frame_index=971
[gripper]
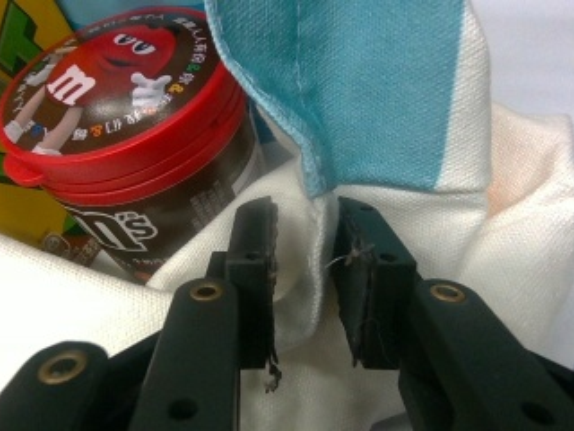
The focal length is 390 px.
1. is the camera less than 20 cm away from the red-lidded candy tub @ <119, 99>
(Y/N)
Y
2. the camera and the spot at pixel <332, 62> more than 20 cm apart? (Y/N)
N
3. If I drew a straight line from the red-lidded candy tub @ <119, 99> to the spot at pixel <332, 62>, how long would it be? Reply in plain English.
It's about 5.3 cm.
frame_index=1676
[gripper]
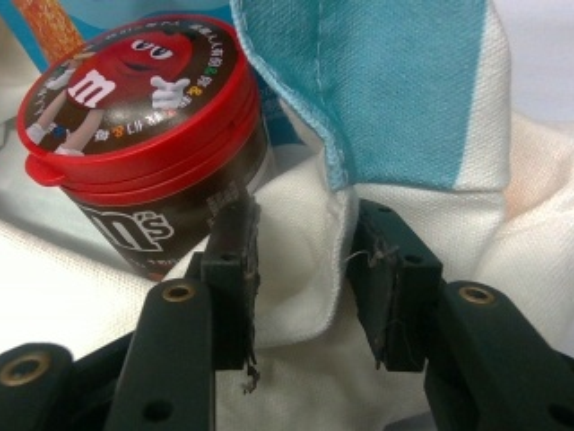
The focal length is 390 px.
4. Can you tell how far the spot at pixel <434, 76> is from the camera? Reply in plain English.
10.0 cm or so.
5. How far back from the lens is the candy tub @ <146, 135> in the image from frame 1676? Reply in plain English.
The camera is 8.5 cm from the candy tub @ <146, 135> in the image from frame 1676.
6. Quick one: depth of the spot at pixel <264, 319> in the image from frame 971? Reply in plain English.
I'd estimate 6.9 cm.
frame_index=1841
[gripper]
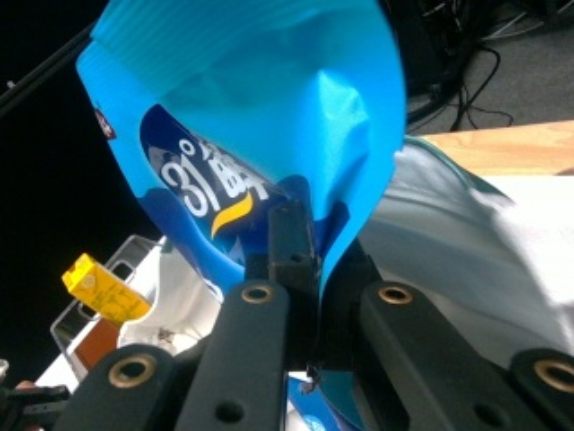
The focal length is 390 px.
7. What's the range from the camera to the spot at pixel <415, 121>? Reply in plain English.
Close to 165.7 cm.
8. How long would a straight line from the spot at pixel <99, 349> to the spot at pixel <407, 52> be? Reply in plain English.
Somewhere around 152.2 cm.
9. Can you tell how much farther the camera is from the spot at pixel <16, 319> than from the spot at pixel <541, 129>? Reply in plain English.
Estimated 71.7 cm.
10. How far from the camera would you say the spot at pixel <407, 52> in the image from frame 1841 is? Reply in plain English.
Around 153.3 cm.
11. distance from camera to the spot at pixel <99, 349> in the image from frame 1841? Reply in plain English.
Estimated at 40.2 cm.
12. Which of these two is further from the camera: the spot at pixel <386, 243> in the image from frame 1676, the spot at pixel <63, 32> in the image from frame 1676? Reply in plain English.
The spot at pixel <63, 32> in the image from frame 1676, by depth.
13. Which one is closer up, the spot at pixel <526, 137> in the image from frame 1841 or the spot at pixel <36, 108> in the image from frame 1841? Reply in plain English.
Going with the spot at pixel <526, 137> in the image from frame 1841.
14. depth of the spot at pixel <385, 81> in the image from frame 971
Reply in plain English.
The depth is 9.9 cm.
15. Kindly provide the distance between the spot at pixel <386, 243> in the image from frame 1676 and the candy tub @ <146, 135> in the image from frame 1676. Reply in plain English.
roughly 5.6 cm
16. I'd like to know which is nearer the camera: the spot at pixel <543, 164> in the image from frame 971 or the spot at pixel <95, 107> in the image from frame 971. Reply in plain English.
the spot at pixel <95, 107> in the image from frame 971
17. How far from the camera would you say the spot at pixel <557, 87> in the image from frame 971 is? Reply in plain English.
18.8 cm, roughly.
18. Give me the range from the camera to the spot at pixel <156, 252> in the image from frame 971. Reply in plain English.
Maybe 11.2 cm.
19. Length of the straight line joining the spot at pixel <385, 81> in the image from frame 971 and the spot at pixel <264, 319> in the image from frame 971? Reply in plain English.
I'd say 6.6 cm.
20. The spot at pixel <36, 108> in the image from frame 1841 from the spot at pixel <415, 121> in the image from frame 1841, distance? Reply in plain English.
roughly 138.1 cm
